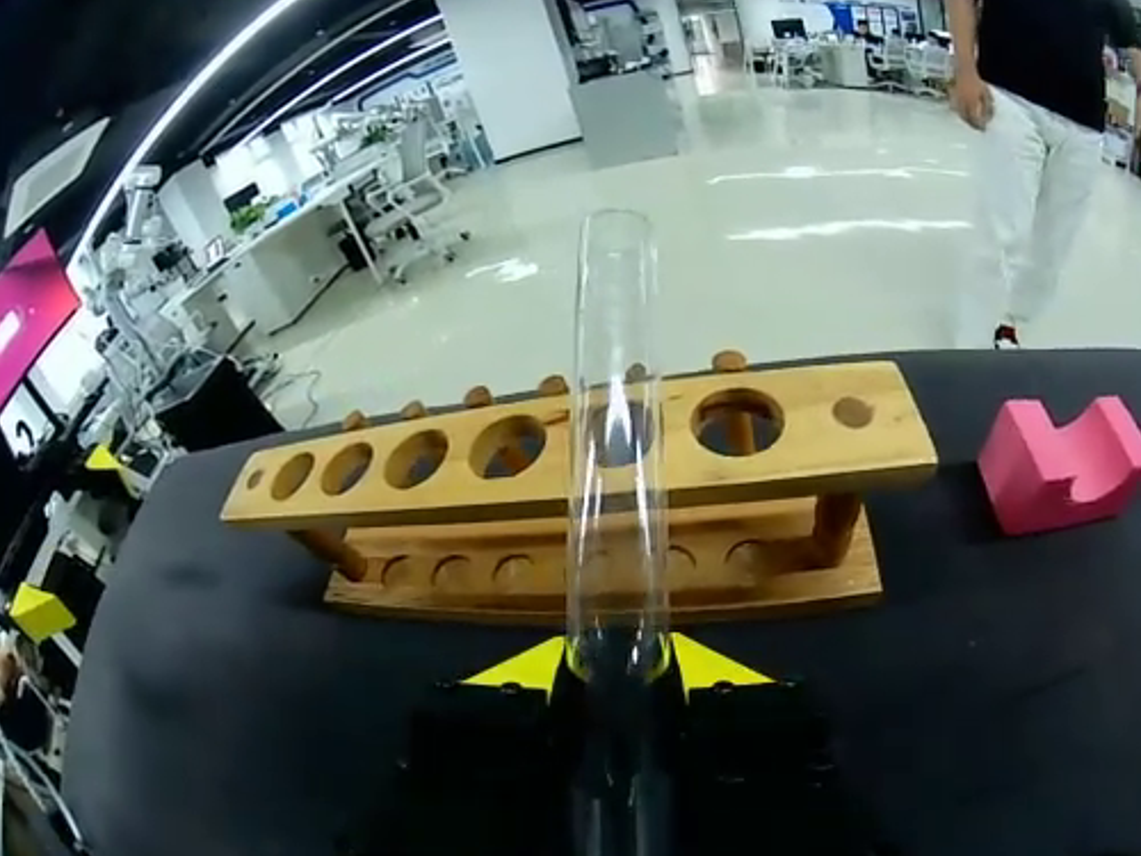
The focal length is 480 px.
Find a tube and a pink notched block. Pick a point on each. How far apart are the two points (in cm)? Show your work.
Tube: at (619, 494), depth: about 9.5 cm
Pink notched block: at (1034, 480), depth: about 13.2 cm
Difference across the image: about 15.1 cm
Depth difference = 13.2 - 9.5 = 3.7 cm
Total distance = sqrt(difference across the image^2 + depth difference^2) = sqrt(15.1^2 + 3.7^2) = 15.5 cm
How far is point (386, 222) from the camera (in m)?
2.39
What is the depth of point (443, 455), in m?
0.14
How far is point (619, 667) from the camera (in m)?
0.09
